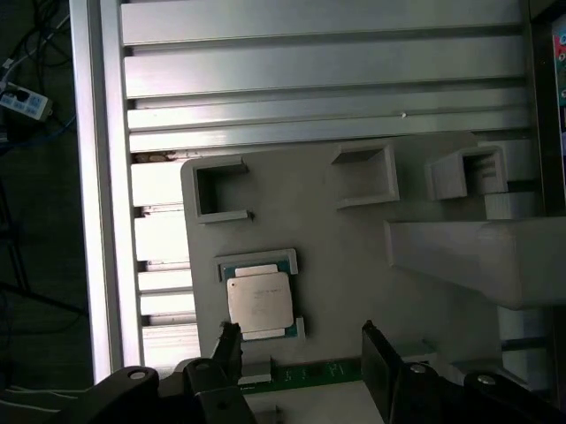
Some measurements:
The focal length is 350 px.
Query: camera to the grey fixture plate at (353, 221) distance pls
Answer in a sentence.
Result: It's about 25.2 cm away.
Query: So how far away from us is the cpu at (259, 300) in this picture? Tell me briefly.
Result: Roughly 23.6 cm.
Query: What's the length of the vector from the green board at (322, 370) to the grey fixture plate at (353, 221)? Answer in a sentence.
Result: The distance is about 10.6 cm.
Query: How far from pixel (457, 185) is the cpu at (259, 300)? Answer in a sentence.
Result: They're about 14.8 cm apart.
